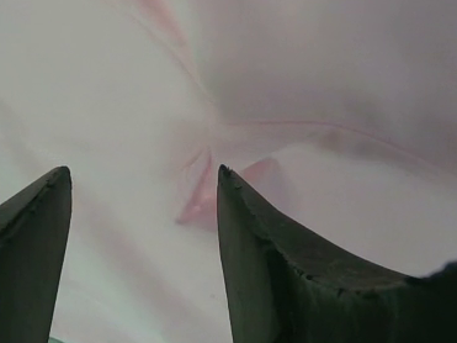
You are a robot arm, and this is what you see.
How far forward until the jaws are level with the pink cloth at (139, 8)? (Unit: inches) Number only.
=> 3.5
